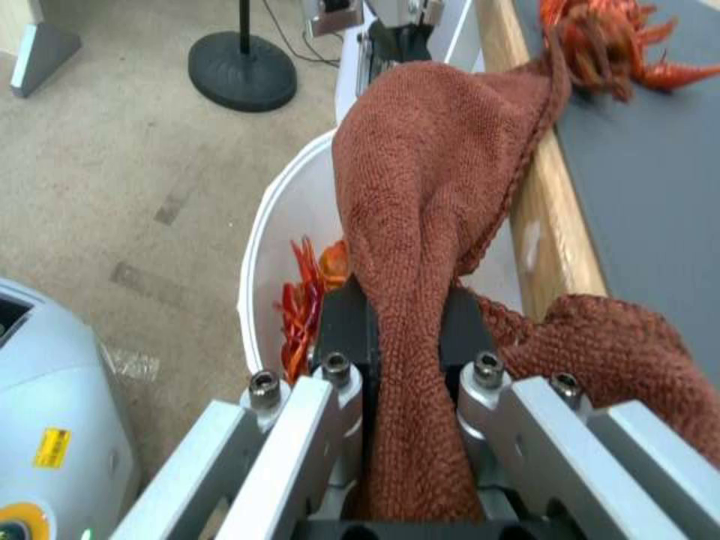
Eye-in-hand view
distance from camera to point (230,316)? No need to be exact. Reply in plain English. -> Close to 91 centimetres.
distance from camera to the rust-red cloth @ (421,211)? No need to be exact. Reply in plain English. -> Close to 13 centimetres.
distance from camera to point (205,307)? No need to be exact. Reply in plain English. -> Close to 91 centimetres.
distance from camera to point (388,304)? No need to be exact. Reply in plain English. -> Close to 11 centimetres.
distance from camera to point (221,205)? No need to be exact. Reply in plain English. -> Close to 109 centimetres.
